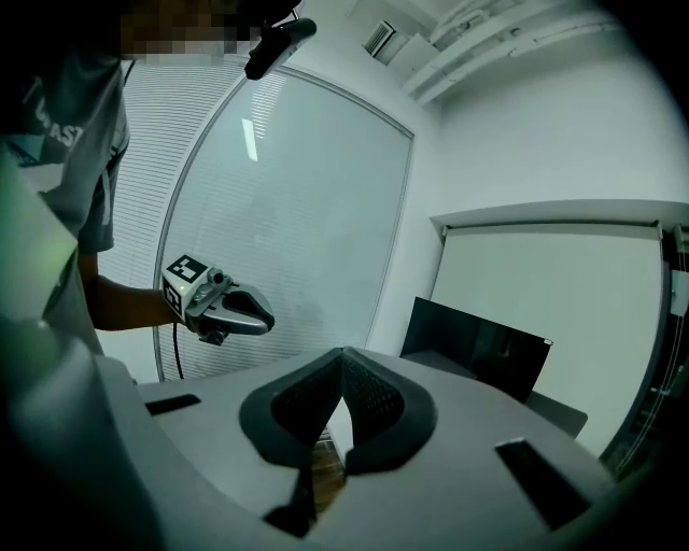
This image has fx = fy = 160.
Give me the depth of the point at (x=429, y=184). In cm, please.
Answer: About 106.6 centimetres from the camera.
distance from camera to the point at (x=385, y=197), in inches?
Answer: Close to 36.6 inches.
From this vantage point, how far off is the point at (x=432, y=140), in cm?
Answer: Depth: 106.7 centimetres.
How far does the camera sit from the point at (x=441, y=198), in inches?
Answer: I'd estimate 40.4 inches.
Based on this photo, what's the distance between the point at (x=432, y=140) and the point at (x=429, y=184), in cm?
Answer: Roughly 46.9 centimetres.
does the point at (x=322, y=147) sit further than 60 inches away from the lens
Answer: No
